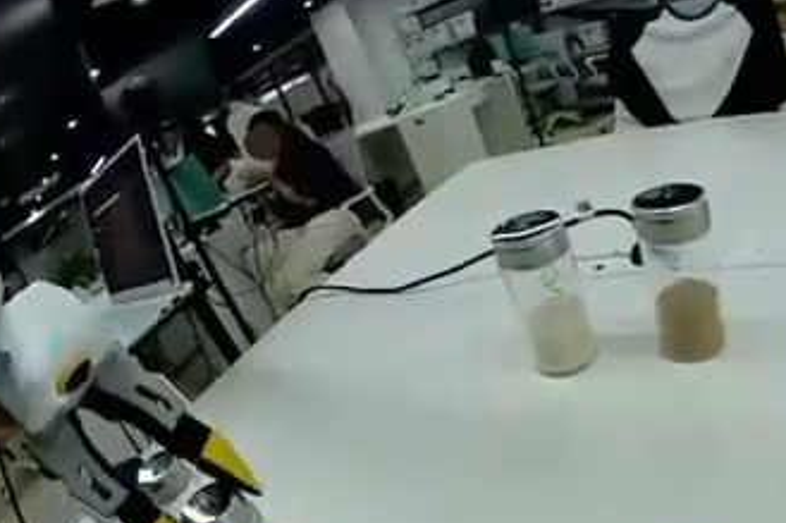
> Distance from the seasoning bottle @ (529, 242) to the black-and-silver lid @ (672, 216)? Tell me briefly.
Measured point to point, the black-and-silver lid @ (672, 216) and the seasoning bottle @ (529, 242) are 9.9 cm apart.
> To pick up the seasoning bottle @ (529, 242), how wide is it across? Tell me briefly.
The width of the seasoning bottle @ (529, 242) is 5.1 cm.
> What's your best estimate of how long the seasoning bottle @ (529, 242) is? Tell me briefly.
The true length of the seasoning bottle @ (529, 242), not its pixel size, is 12.5 cm.
